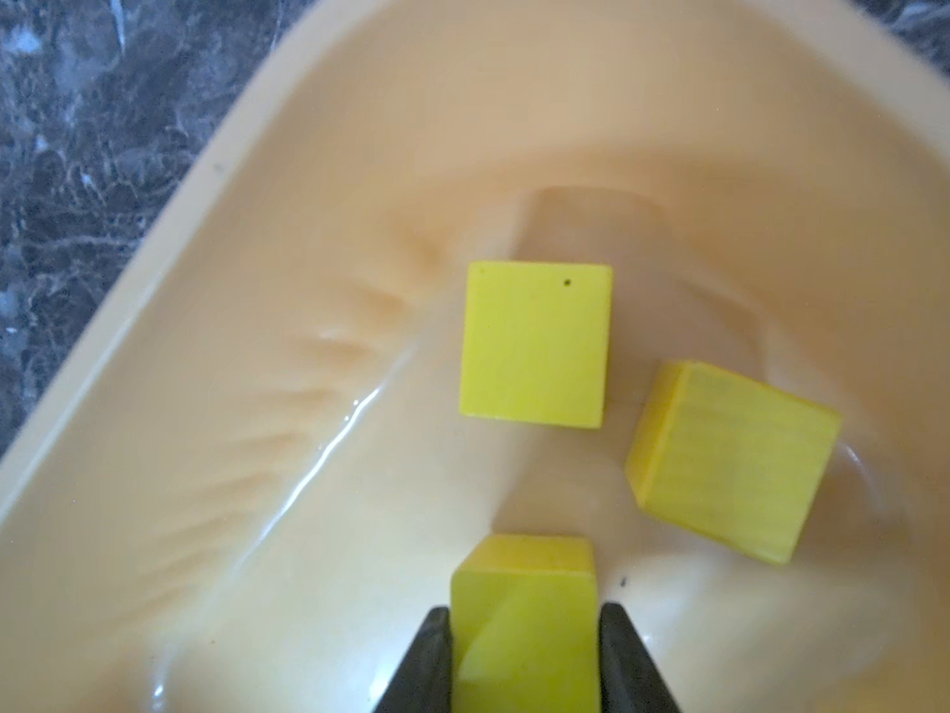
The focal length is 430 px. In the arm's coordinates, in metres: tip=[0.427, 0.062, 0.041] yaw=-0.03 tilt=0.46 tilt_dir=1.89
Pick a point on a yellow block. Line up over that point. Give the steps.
Yellow block: pixel (525, 676)
Spot straight below the gripper: (528, 629)
Offset right in the image ~ 0.001 m
Offset up in the image ~ -0.003 m
Image right, in the arm's axes = (cos(yaw), sin(yaw)) = (cos(-0.03), sin(-0.03)) = (1.000, -0.030)
Image up, in the arm's axes = (-sin(yaw), cos(yaw)) = (0.030, 1.000)
Move = offset right * image right + offset up * image up = 0.001 * (1.000, -0.030) + (-0.003) * (0.030, 1.000) = (0.001, -0.003) m
Goal = tip + move = (0.427, 0.062) + (0.001, -0.003) = (0.428, 0.059) m
Distance to move = sqrt(0.001**2 + (-0.003)**2) = 0.003 m
Lined up before the move (within 0.02 m)? 0.003 < 0.02, so yes
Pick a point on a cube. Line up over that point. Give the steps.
Cube: pixel (731, 445)
Spot straight below the gripper: (528, 629)
Offset right in the image ~ 0.040 m
Offset up in the image ~ 0.040 m
Image right, in the arm's axes = (cos(yaw), sin(yaw)) = (cos(-0.03), sin(-0.03)) = (1.000, -0.030)
Image up, in the arm's axes = (-sin(yaw), cos(yaw)) = (0.030, 1.000)
Move = offset right * image right + offset up * image up = 0.040 * (1.000, -0.030) + 0.040 * (0.030, 1.000) = (0.041, 0.039) m
Goal = tip + move = (0.427, 0.062) + (0.041, 0.039) = (0.468, 0.101) m
Distance to move = sqrt(0.041**2 + 0.039**2) = 0.057 m
Lined up before the move (within 0.02 m)? 0.057 >= 0.02, so no
